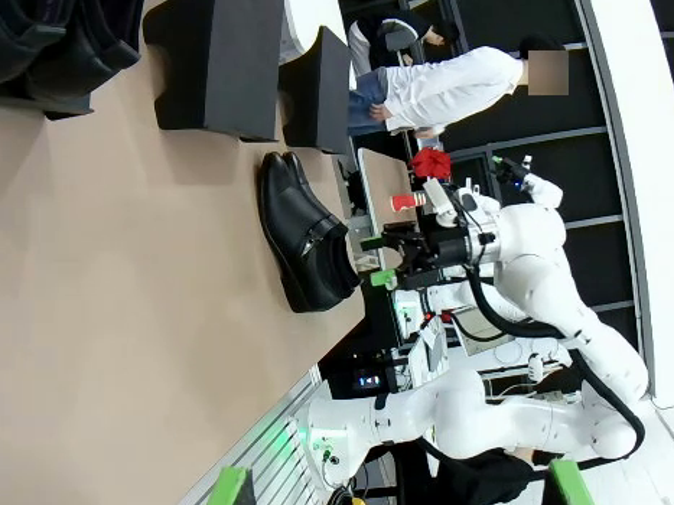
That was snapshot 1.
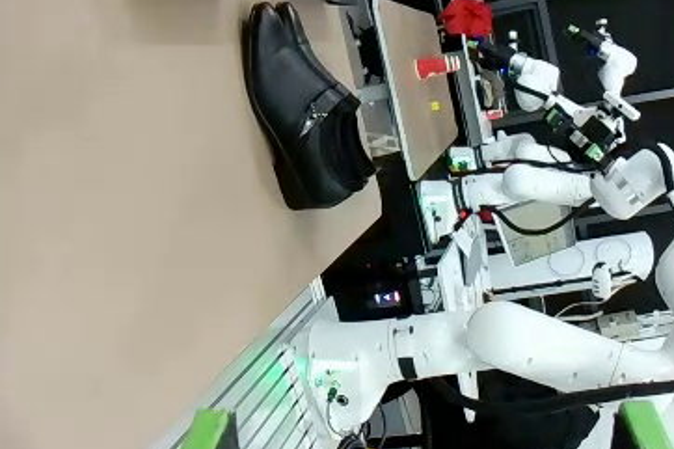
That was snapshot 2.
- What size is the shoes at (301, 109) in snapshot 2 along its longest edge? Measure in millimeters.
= 265
